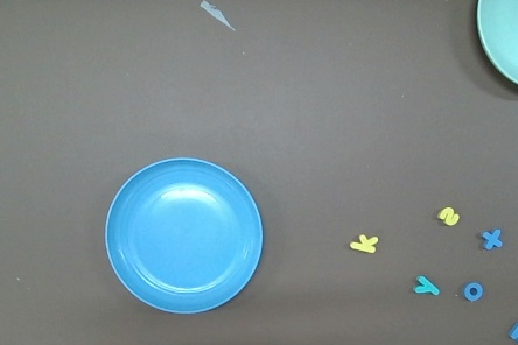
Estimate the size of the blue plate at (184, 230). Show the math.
Actual size: about 19.5 cm
Opposite edges: (106, 236), (261, 236)
Apparent size = 261 - 106 = 155 px
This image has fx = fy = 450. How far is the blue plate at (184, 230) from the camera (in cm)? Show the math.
Depth = focal length * actual size / apparent size = 450 * 19.5 / 155 = 56.6 cm
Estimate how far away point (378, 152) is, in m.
0.591
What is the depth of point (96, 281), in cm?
59.7
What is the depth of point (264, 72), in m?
0.581
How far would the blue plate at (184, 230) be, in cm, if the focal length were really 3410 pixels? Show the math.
Depth = focal length * actual size / apparent size = 3410 * 19.5 / 155 = 429.0 cm
